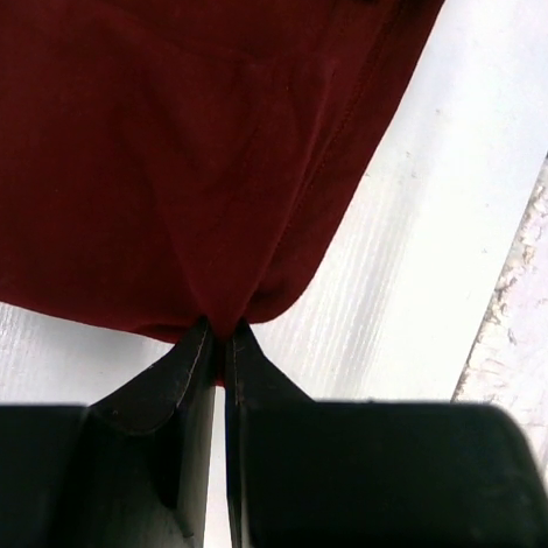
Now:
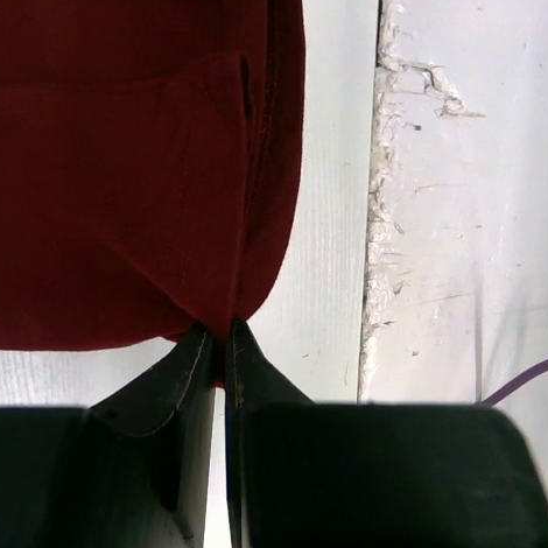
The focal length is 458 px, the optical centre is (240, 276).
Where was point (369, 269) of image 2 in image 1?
[466, 372]
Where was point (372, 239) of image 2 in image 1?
[481, 340]
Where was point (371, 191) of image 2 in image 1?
[497, 288]
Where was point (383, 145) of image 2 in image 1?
[525, 242]
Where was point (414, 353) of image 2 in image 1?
hidden
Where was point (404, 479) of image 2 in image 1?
on the gripper
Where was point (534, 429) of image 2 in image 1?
out of view
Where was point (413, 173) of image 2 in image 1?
[543, 281]
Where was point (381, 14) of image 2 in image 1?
out of view
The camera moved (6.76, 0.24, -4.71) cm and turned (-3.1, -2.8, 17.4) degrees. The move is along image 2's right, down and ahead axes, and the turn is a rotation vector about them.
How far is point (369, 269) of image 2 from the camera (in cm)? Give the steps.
In image 1: (466, 372)
Lens distortion: small
Without the rotation = (466, 372) rotated by (3.1, 2.8, -17.4) degrees = (508, 272)
Disparity in x = 508 - 369 = 139 px
Pixels from centre = 508 - 240 = 268 px
Depth = (focal length · move right - pixels from centre · move ahead) / disparity = (458 · 6.76 - 268 · (-4.71)) / 139 = (3096.08 - (-1262.28)) / 139 = 4358.36 / 139 = 31.4 cm
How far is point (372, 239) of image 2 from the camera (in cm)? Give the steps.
In image 1: (481, 340)
Lens distortion: small
Without the rotation = (481, 340) rotated by (3.1, 2.8, -17.4) degrees = (514, 237)
Disparity in x = 514 - 372 = 142 px
Pixels from centre = 514 - 240 = 274 px
Depth = (focal length · move right - pixels from centre · move ahead) / disparity = (458 · 6.76 - 274 · (-4.71)) / 142 = (3096.08 - (-1290.54)) / 142 = 4386.62 / 142 = 30.9 cm
